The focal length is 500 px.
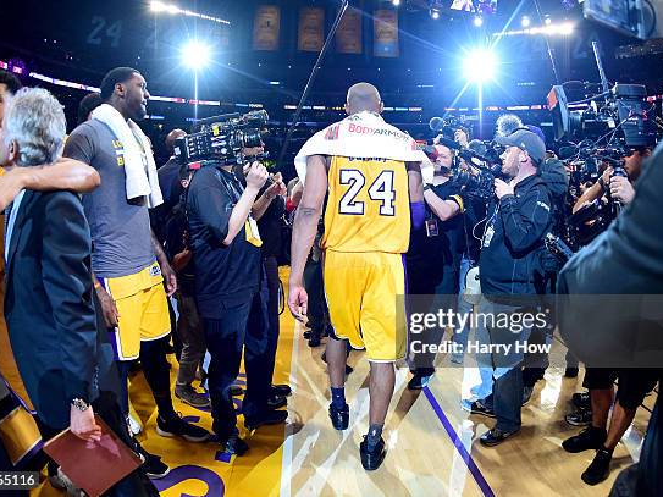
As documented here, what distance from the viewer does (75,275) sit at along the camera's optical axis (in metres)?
1.76

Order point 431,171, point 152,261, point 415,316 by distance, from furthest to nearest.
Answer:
point 415,316
point 431,171
point 152,261

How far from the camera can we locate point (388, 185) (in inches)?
124

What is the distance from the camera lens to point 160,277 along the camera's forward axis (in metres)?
2.96

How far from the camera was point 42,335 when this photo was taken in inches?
70.6

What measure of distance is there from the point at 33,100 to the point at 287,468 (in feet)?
7.52

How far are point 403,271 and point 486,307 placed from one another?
0.75 m

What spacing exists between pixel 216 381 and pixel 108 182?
52.5 inches

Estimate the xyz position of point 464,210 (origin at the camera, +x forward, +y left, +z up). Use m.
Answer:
(4.49, -1.18, 0.34)

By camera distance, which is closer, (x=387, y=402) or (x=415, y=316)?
(x=387, y=402)

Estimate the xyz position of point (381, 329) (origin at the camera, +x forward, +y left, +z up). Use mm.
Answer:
(3113, -308, -497)

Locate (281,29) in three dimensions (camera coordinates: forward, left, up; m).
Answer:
(16.13, 1.60, 6.99)

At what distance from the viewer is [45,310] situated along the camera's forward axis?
1.79 meters

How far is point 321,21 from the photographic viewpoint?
14.7m

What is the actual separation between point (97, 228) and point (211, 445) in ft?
5.11

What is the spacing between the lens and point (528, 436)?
3.35 metres

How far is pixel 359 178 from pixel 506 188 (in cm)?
97

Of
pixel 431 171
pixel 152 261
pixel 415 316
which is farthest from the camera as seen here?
pixel 415 316

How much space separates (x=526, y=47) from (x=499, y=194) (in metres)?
16.5

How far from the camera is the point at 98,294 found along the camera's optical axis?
2.37 metres

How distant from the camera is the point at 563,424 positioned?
3.52 metres

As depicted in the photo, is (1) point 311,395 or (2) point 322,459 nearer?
(2) point 322,459

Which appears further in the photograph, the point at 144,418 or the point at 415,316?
the point at 415,316
